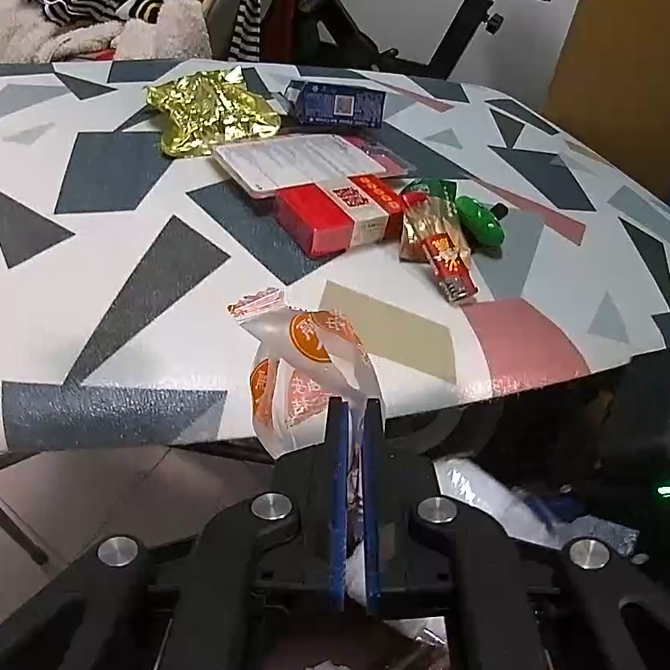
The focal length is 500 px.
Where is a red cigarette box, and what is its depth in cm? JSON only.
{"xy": [337, 215], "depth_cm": 33.4}
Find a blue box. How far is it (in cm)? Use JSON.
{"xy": [320, 103], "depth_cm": 45.1}
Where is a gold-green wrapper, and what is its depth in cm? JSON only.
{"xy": [208, 110], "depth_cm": 43.7}
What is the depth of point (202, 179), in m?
0.38
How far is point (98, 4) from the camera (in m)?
0.77
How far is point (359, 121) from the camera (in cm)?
47.0
